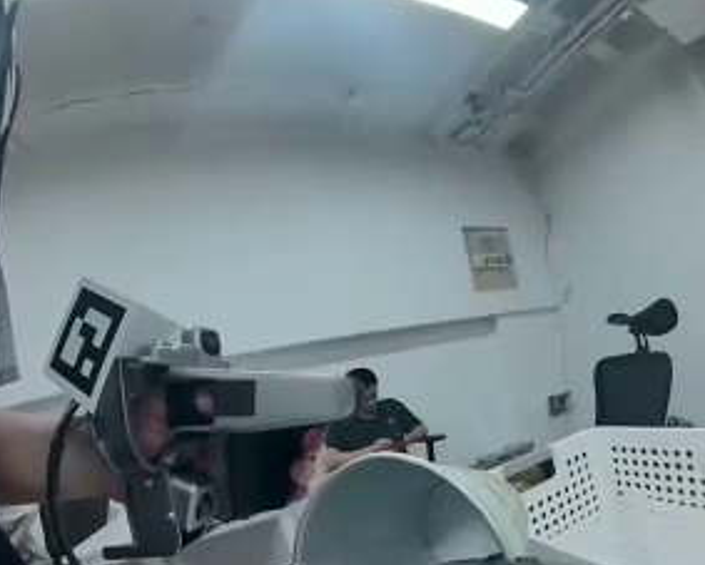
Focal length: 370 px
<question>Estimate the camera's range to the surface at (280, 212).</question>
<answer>The camera is 2.83 m from the surface at (280, 212).</answer>
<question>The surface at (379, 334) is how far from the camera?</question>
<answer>Close to 2.78 m.</answer>
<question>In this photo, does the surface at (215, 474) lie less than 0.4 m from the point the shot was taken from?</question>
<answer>Yep</answer>
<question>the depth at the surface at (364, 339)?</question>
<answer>Somewhere near 2.75 m.</answer>
